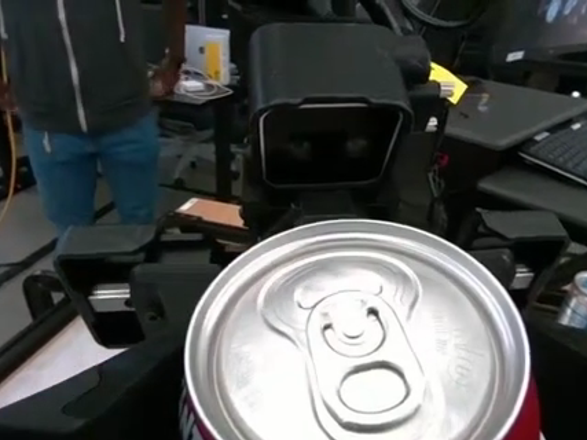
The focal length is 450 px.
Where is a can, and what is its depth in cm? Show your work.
Position in the image: (360, 392)
Edge pixels: (186, 357), (528, 357)
Span in the image = 528 - 186 = 342 px
True span ≈ 5.7 cm
Distance = focal length * true span / span in the image = 450 * 5.7 / 342 = 7.5 cm
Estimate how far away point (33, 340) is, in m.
0.468
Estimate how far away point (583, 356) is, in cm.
8.0
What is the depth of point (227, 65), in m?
2.022
